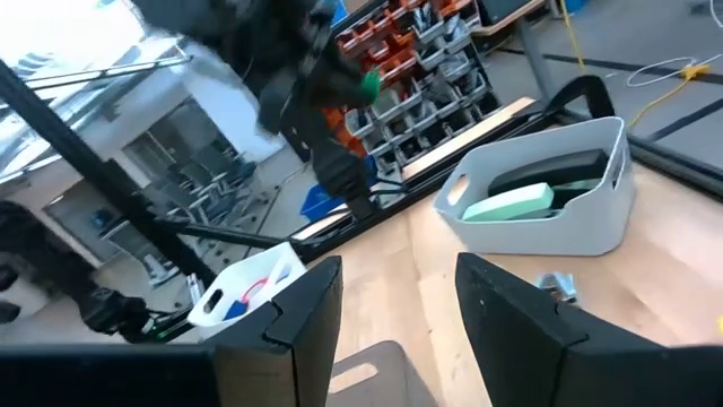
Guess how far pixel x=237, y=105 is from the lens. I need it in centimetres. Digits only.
480.5
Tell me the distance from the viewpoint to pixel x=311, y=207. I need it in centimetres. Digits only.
253.3
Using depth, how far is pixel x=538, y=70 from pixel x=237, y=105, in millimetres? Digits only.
3731
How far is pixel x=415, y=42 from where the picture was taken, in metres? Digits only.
2.108
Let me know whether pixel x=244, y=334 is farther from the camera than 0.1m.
No.
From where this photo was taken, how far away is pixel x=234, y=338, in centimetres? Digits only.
5.9
